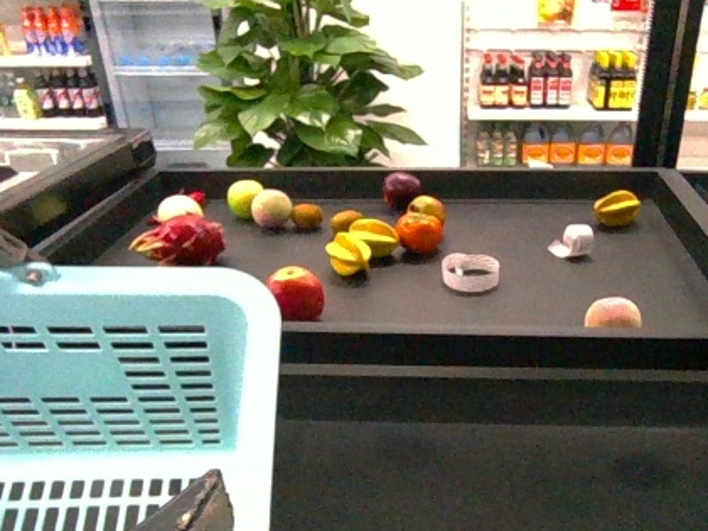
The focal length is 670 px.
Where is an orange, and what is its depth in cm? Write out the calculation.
Location: (420, 233)
Endpoints: (396, 233), (442, 233)
Span in pixels = 442 - 396 = 46 px
Physical span ≈ 8.4 cm
Distance = focal length · physical span / span in pixels = 670 · 8.4 / 46 = 122.3 cm
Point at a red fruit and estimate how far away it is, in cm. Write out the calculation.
Location: (187, 238)
Endpoints: (134, 240), (223, 240)
Span in pixels = 223 - 134 = 89 px
Physical span ≈ 14.8 cm
Distance = focal length · physical span / span in pixels = 670 · 14.8 / 89 = 111.4 cm
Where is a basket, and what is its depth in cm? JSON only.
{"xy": [63, 403], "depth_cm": 42.8}
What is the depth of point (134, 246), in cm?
114.1
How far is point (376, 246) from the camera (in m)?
1.202
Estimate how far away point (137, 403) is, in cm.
42.5
